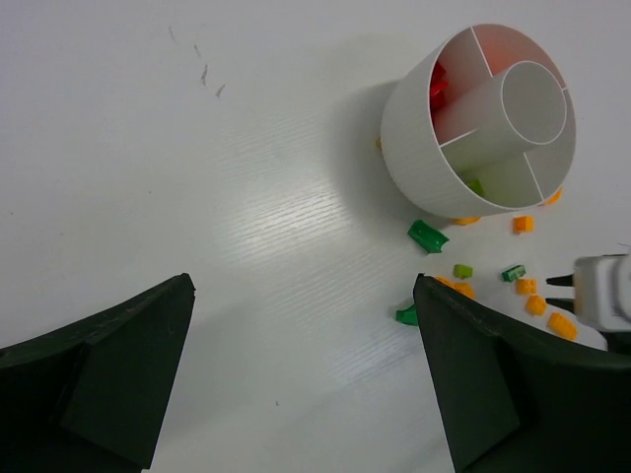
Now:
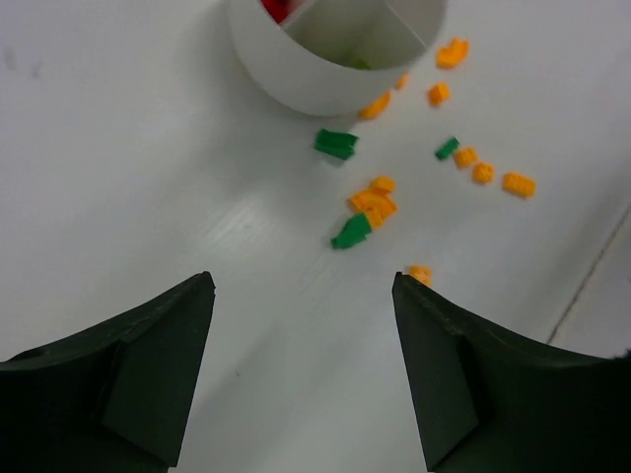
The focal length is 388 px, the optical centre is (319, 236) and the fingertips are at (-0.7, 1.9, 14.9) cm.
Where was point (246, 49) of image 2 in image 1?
[393, 139]
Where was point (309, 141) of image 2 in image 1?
[405, 226]
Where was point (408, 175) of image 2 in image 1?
[474, 285]
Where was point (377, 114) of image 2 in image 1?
[467, 224]
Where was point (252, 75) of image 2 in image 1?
[384, 157]
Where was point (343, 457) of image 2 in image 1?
out of view
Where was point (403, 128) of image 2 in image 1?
[484, 243]
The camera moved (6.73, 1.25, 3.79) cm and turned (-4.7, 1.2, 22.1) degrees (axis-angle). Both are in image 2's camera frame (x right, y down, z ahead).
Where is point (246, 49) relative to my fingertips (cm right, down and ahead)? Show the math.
Same point in image 1: (393, 139)
Lens distortion: small
Without the rotation = (393, 139) rotated by (4.7, -1.2, -22.1) degrees = (338, 86)
Parallax in x = 338 - 246 = 92 px
Pixels from centre = 338 - 319 = 19 px
Depth = (focal length * move right - pixels from centre * move ahead) / parallax = (388 * 6.73 - 19 * 3.79) / 92 = (2611.24 - 72.01) / 92 = 2539.23 / 92 = 27.6 cm
Right of the camera = (x - centre x) * depth / focal length = (246 - 319) * 27.6 / 388 = -5.2 cm
Down from the camera = (y - centre y) * depth / focal length = (49 - 236) * 27.6 / 388 = -13.3 cm
Offset = (right, down, depth) - fingertips = (-5.2, -13.3, 27.6) - (-0.7, 1.9, 14.9) = (-4.5, -15.2, 12.7) cm
Would the fingertips close on that exact spot? no
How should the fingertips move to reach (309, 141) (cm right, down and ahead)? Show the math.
Same point in image 1: (405, 226)
Lens distortion: small
Without the rotation = (405, 226) rotated by (4.7, -1.2, -22.1) degrees = (381, 165)
Parallax in x = 381 - 309 = 72 px
Pixels from centre = 381 - 319 = 62 px
Depth = (focal length * move right - pixels from centre * move ahead) / parallax = (388 * 6.73 - 62 * 3.79) / 72 = (2611.24 - 234.98) / 72 = 2376.26 / 72 = 33.0 cm
Right of the camera = (x - centre x) * depth / focal length = (309 - 319) * 33.0 / 388 = -0.9 cm
Down from the camera = (y - centre y) * depth / focal length = (141 - 236) * 33.0 / 388 = -8.1 cm
Offset = (right, down, depth) - fingertips = (-0.9, -8.1, 33.0) - (-0.7, 1.9, 14.9) = (-0.2, -10.0, 18.1) cm
Would the fingertips close on that exact spot? no
